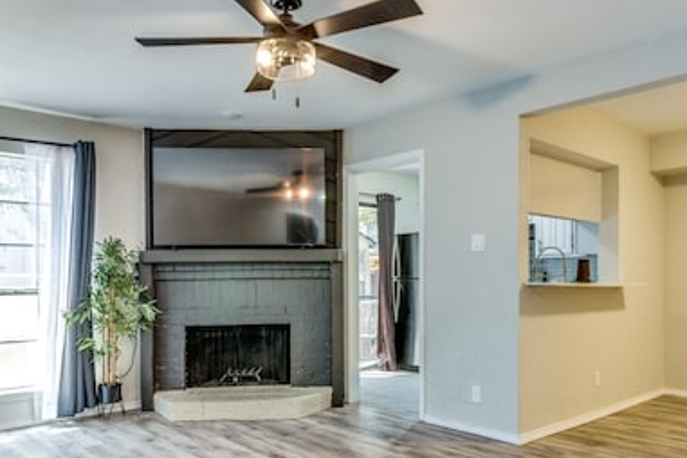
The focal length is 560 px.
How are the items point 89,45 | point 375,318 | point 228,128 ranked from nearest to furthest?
point 89,45
point 228,128
point 375,318

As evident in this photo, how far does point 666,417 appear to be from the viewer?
4.71m

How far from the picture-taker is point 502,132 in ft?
13.7

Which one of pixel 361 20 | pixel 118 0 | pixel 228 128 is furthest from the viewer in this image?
pixel 228 128

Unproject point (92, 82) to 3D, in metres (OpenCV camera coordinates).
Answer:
(-1.80, -1.04, 4.07)

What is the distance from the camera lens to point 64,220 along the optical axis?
15.8ft

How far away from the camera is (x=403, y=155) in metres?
4.92

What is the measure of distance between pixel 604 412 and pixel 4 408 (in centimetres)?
509

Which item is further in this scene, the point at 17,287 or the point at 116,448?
the point at 17,287

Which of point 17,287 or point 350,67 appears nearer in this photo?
point 350,67

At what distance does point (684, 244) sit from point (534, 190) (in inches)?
92.5

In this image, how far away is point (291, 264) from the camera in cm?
541

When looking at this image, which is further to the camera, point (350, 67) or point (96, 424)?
point (96, 424)

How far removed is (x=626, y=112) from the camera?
4.83 meters

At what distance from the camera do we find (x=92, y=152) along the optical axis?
16.3ft

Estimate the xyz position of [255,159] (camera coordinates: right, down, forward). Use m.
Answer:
(-0.85, -0.65, 5.38)

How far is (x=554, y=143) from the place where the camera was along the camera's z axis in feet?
14.4

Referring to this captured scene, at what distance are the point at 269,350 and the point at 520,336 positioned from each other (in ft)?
8.31

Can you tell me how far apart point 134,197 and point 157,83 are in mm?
1558

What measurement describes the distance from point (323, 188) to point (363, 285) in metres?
2.38

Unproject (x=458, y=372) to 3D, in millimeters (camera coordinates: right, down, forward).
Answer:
(919, 1147, 4360)

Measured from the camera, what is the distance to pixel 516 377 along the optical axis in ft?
13.0

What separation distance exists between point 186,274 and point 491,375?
2.94 meters
